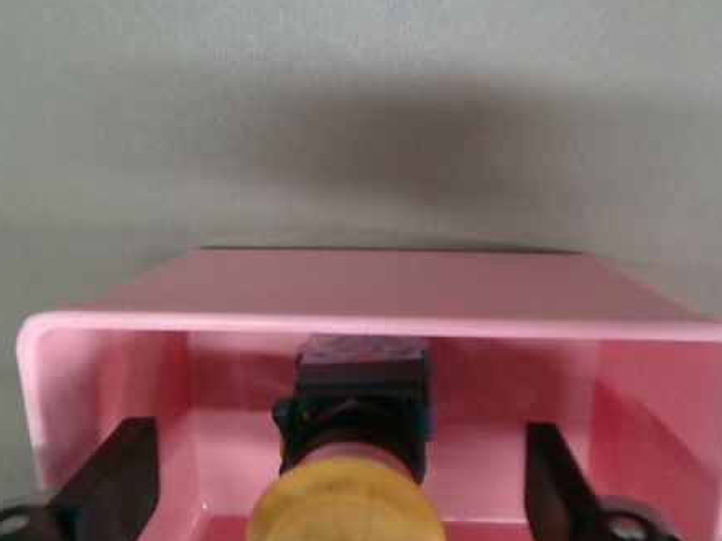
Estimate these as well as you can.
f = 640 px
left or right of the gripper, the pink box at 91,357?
left
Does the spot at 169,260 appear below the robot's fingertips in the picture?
no
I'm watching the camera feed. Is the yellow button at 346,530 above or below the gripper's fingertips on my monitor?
below
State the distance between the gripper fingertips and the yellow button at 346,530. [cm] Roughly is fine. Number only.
5
